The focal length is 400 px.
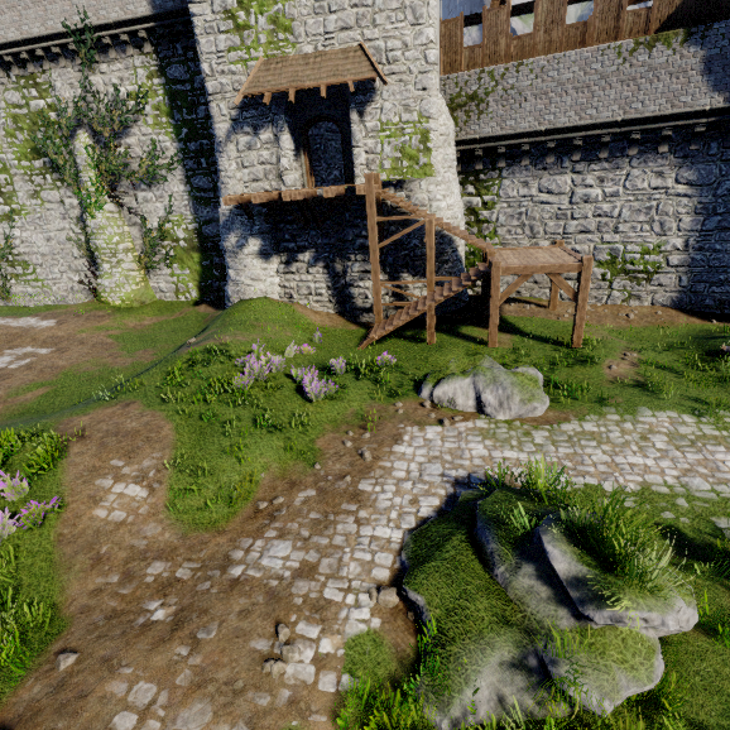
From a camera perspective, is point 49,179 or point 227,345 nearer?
point 227,345

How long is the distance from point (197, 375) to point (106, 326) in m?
12.1

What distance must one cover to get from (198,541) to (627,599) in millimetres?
7234

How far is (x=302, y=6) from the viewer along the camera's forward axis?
15320 mm

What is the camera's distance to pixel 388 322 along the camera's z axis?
55.2 ft

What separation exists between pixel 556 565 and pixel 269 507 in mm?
5810

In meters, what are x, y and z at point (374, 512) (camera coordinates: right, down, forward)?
(0.21, 3.12, 8.63)

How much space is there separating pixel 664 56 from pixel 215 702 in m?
21.7

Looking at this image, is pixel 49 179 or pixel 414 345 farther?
pixel 49 179

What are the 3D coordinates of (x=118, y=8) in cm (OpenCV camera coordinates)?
(-1156, -1672, 1870)

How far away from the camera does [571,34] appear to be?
15414 millimetres

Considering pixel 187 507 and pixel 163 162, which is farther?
pixel 163 162

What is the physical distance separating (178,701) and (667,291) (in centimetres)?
2092

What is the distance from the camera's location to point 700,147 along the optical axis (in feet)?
48.8

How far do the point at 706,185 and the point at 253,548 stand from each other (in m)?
20.0

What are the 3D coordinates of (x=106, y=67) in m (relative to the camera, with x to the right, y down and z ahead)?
(-13.11, -15.11, 20.34)

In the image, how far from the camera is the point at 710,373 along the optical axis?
1290cm

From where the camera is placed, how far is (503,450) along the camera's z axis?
33.4 feet

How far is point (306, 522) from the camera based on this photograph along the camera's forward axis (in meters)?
8.45

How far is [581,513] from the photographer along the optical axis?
6.10m

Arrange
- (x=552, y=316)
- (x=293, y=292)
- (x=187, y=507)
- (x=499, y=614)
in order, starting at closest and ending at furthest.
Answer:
(x=499, y=614), (x=187, y=507), (x=552, y=316), (x=293, y=292)

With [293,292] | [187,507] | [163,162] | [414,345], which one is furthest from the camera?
[163,162]

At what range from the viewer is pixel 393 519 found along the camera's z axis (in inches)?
330
